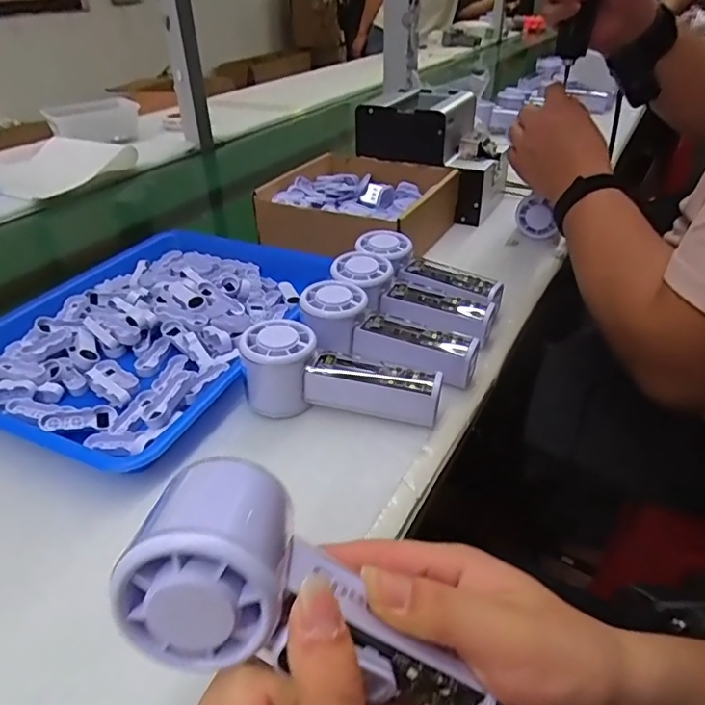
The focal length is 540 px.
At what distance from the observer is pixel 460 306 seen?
479 millimetres

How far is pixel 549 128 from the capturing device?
0.604 meters

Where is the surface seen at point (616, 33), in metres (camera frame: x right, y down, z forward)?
(0.297, -0.359, 0.611)

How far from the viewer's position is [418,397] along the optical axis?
0.392m

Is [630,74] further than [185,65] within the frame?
No

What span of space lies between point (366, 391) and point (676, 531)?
449 millimetres

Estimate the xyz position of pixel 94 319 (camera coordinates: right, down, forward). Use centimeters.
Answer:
(-24.0, -3.1, 50.6)

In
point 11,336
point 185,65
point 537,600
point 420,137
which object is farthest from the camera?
point 185,65

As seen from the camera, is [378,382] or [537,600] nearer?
[537,600]

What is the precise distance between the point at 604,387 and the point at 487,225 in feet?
0.835

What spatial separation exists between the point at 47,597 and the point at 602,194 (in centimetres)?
54.0

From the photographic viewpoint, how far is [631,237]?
1.669ft

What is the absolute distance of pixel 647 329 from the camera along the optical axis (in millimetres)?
418

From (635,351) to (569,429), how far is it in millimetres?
189

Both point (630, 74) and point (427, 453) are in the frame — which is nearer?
point (427, 453)

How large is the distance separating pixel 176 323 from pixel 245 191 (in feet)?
2.510

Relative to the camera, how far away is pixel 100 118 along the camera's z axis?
1112mm

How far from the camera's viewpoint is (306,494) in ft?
1.215

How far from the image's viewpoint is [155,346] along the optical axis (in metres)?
0.489

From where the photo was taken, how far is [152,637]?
187 millimetres

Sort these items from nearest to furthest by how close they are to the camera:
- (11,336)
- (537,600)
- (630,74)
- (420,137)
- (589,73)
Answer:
(537,600)
(11,336)
(630,74)
(420,137)
(589,73)

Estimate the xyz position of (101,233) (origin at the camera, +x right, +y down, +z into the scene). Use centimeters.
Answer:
(-44.1, -20.9, 95.6)

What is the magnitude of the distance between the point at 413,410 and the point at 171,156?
3.053 feet
